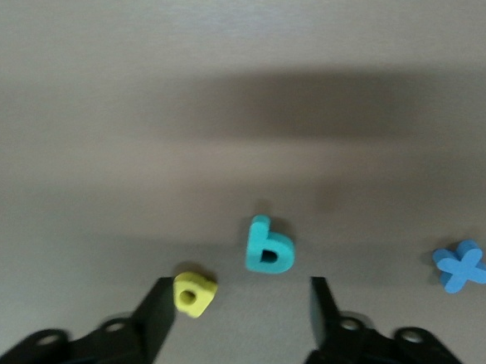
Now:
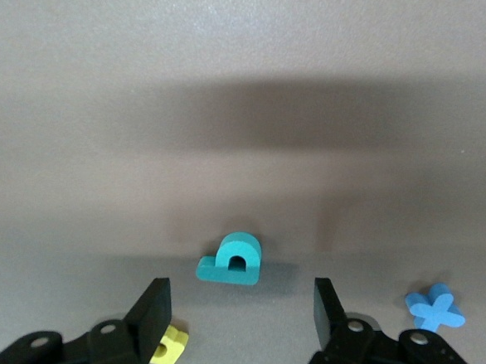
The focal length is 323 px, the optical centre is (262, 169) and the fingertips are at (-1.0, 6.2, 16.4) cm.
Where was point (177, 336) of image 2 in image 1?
[206, 285]
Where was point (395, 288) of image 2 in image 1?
[422, 244]
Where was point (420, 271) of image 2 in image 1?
[448, 227]
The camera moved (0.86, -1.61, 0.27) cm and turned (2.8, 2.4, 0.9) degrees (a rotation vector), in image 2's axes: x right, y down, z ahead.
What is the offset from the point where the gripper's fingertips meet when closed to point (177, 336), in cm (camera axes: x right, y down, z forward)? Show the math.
In image 1: (206, 285)
Lens distortion: small
With the camera's turn undone = (206, 285) rotated by (-2.8, -2.4, -0.9) degrees = (193, 305)
Parallax in y = 305 - 336 = -31 px
Pixels from centre = 305 - 169 = 136 px
Depth = (focal length · move down - pixels from centre · move ahead) / parallax = (323 · (-1.61) - 136 · 0.27) / (-31) = (-520.03 - 36.72) / (-31) = -556.75 / (-31) = 18.0 cm
Right of the camera = (x - centre x) · depth / focal length = (177 - 262) · 18.0 / 323 = -4.7 cm
Down from the camera = (y - centre y) · depth / focal length = (336 - 169) · 18.0 / 323 = 9.3 cm
From the fingertips = (right, down, depth) - fingertips = (-4.7, 9.3, 18.0) - (-1.0, 6.2, 16.4) = (-3.7, 3.1, 1.6) cm
Between the fingers? no
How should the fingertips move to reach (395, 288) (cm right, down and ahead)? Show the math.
In image 1: (422, 244)
Lens distortion: small
With the camera's turn undone = (422, 244) rotated by (-2.8, -2.4, -0.9) degrees = (409, 257)
Parallax in y = 257 - 288 = -31 px
Pixels from centre = 257 - 169 = 88 px
Depth = (focal length · move down - pixels from centre · move ahead) / parallax = (323 · (-1.61) - 88 · 0.27) / (-31) = (-520.03 - 23.76) / (-31) = -543.79 / (-31) = 17.5 cm
Right of the camera = (x - centre x) · depth / focal length = (395 - 262) · 17.5 / 323 = 7.2 cm
Down from the camera = (y - centre y) · depth / focal length = (288 - 169) · 17.5 / 323 = 6.4 cm
From the fingertips = (right, down, depth) - fingertips = (7.2, 6.4, 17.5) - (-1.0, 6.2, 16.4) = (8.2, 0.2, 1.1) cm
Between the fingers? no
